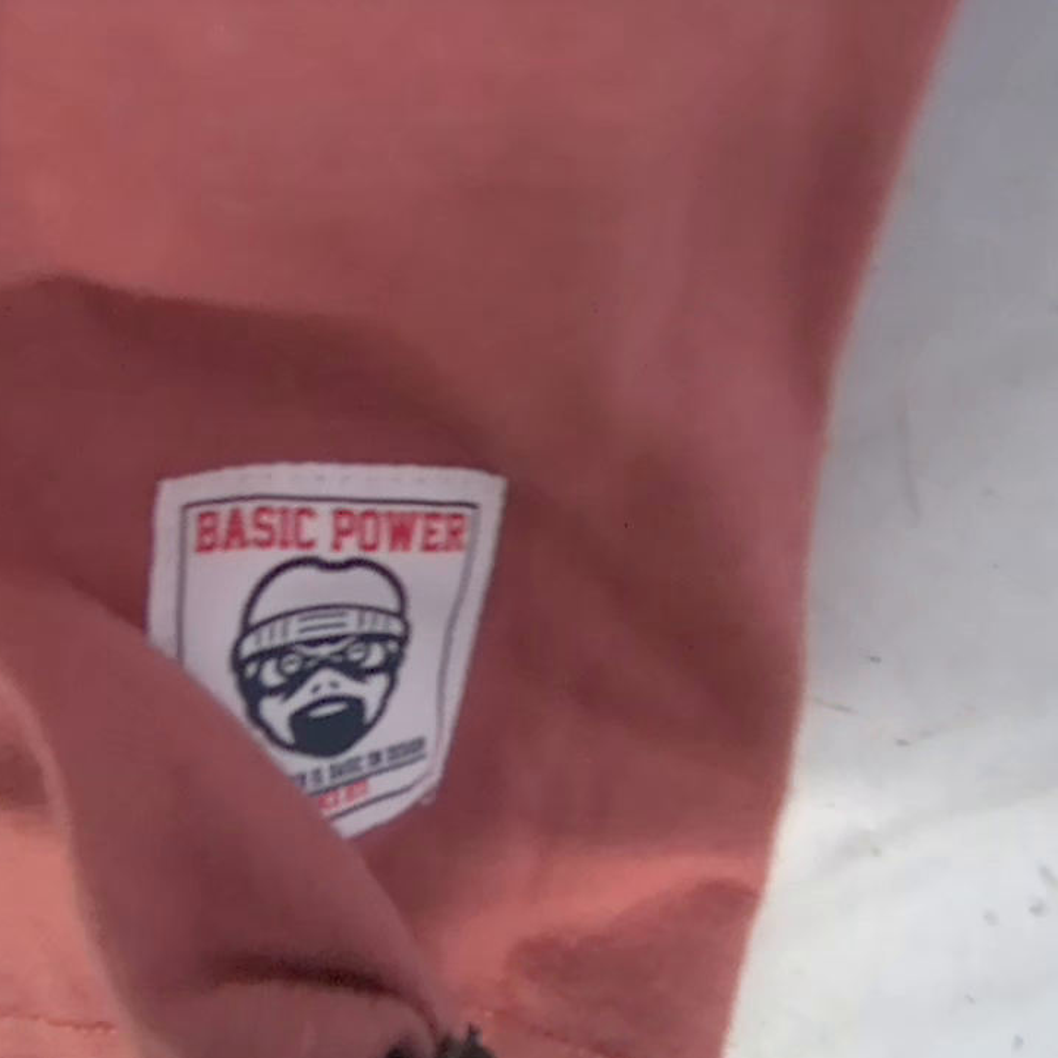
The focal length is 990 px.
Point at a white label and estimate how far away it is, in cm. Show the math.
Location: (323, 573)
Endpoints: (150, 634), (469, 656)
Span in pixels = √((469 - 150)² + (656 - 634)²) = 320 px
True span ≈ 3.8 cm
Depth = focal length · true span / span in pixels = 990 · 3.8 / 320 = 11.8 cm
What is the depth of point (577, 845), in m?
0.13
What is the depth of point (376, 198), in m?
0.11
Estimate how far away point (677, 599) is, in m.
0.12
